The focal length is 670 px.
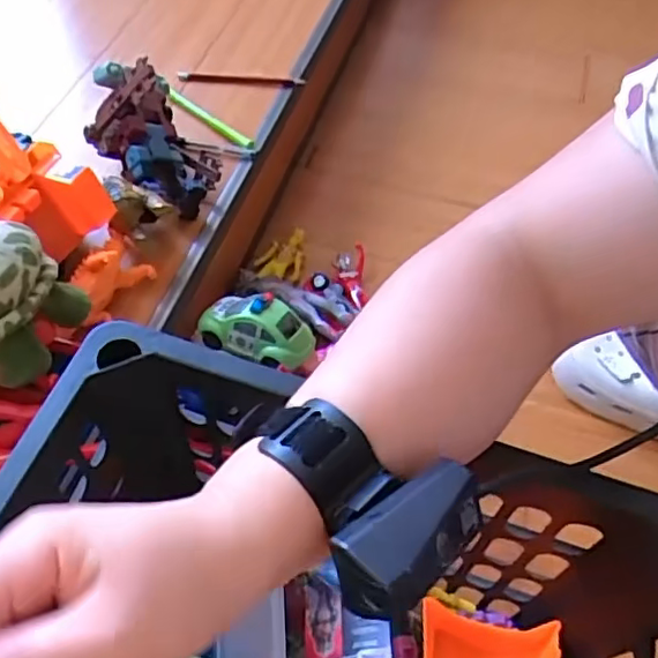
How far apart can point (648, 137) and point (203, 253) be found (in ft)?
1.50

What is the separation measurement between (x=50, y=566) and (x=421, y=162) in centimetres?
79.8

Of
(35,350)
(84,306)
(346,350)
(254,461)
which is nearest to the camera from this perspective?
(254,461)

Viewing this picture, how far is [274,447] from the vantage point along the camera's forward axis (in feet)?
0.92

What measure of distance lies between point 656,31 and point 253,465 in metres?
1.05

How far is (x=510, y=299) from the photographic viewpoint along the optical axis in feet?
1.03

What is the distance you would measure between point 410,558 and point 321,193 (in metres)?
0.66

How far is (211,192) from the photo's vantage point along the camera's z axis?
656mm

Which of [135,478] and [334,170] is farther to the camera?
[334,170]

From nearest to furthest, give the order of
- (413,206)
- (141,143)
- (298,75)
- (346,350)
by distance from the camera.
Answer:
1. (346,350)
2. (141,143)
3. (298,75)
4. (413,206)

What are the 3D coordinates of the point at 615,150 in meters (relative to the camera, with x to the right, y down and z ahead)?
(0.119, -0.075, 0.298)

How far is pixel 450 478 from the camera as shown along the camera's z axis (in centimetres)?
27.9

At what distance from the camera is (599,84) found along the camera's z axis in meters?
0.99

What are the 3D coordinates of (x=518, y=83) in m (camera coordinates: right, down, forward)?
(0.261, -0.342, 0.972)

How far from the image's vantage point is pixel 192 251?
2.148 ft

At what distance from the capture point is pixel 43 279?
17.41 inches

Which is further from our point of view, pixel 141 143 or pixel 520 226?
pixel 141 143

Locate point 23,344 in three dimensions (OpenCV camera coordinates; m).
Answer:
(-0.207, 0.011, 0.438)

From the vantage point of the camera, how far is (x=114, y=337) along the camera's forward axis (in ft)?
1.24

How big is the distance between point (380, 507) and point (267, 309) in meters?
0.34

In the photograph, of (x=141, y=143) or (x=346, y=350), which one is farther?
(x=141, y=143)

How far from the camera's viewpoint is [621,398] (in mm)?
659

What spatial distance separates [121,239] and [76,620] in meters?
0.45
